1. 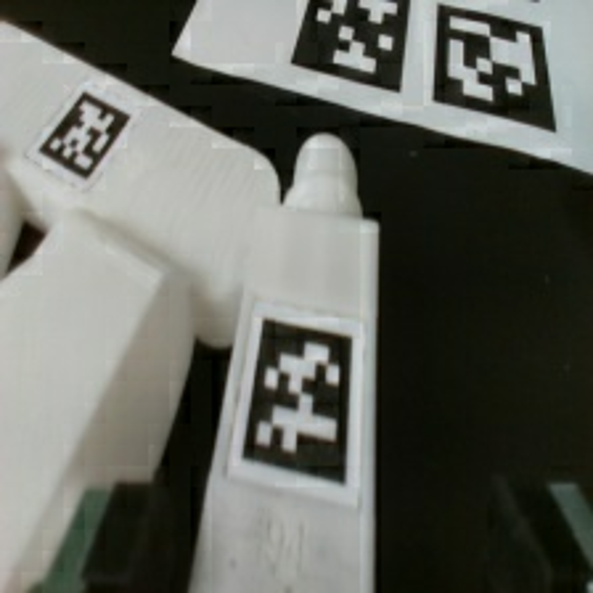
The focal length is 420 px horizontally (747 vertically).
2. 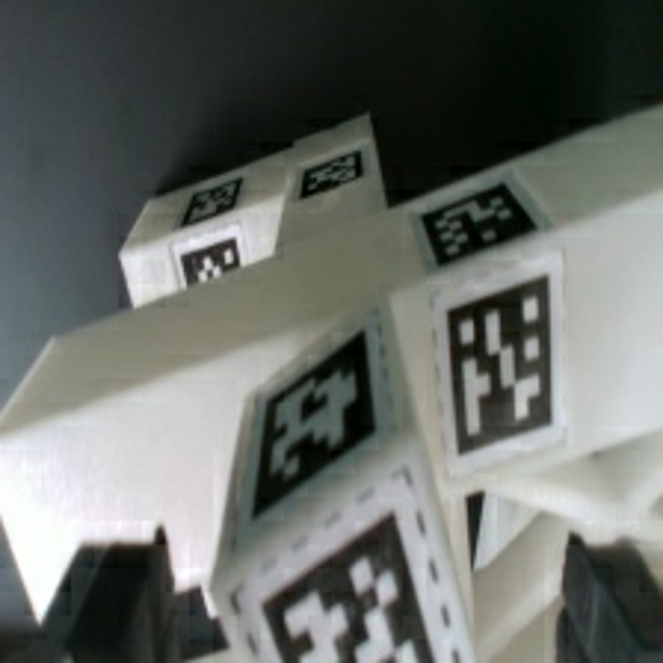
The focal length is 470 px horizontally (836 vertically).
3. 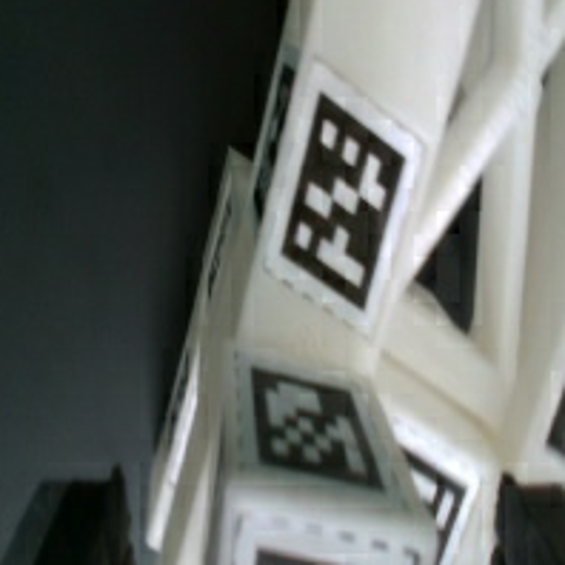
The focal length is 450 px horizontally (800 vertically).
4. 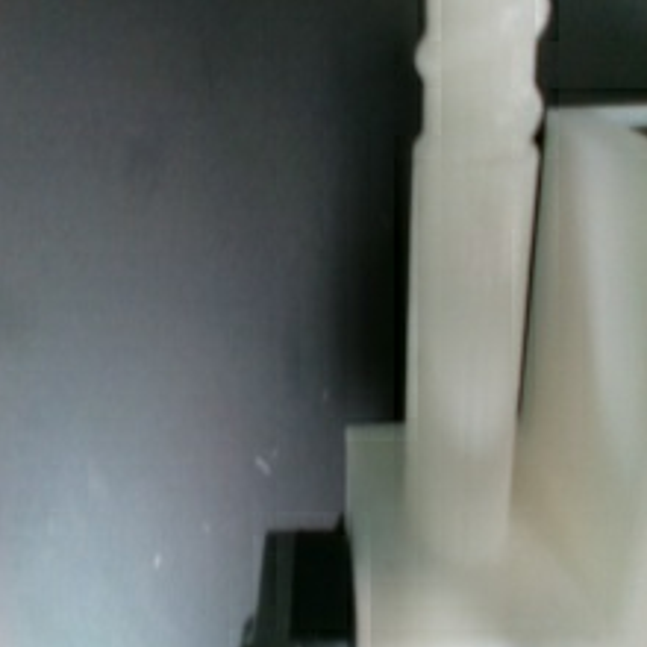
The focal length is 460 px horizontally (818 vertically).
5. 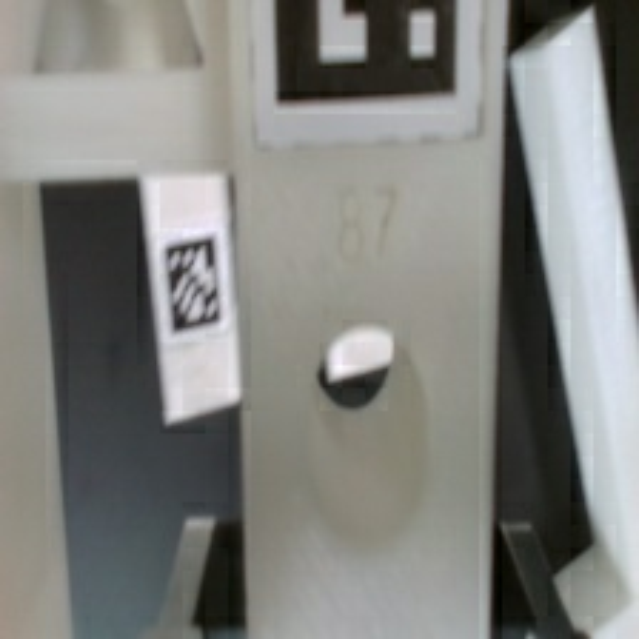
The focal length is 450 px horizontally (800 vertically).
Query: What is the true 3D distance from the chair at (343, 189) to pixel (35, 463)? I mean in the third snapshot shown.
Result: 16.6 centimetres
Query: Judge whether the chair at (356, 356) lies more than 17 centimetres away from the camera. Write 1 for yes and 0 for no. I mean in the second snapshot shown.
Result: 0
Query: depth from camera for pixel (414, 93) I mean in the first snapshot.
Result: 17.8 centimetres
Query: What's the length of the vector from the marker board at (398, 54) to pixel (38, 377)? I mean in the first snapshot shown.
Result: 16.0 centimetres
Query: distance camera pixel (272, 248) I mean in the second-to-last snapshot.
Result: 8.4 centimetres
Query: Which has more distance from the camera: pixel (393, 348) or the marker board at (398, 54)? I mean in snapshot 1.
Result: the marker board at (398, 54)
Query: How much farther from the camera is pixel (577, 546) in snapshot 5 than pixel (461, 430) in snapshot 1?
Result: 12.4 centimetres
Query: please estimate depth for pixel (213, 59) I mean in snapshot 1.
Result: 18.7 centimetres
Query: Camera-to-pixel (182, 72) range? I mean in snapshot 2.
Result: 17.6 centimetres
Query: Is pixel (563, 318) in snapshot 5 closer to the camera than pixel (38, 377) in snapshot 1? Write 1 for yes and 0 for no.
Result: 0
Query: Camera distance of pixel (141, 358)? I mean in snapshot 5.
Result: 21.5 centimetres
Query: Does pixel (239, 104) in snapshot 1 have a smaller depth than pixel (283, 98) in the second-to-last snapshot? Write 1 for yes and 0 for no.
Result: 0
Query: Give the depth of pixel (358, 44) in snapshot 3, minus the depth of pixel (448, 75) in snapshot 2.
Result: -8.5 centimetres
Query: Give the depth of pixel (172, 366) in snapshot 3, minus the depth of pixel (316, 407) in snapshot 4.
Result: 10.6 centimetres
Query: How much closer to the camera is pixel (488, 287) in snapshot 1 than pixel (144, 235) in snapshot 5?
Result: 7.1 centimetres
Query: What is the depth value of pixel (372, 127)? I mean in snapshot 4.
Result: 7.9 centimetres
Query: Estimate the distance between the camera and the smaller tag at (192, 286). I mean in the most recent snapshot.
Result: 18.2 centimetres
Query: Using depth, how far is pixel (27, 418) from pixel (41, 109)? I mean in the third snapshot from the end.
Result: 7.4 centimetres
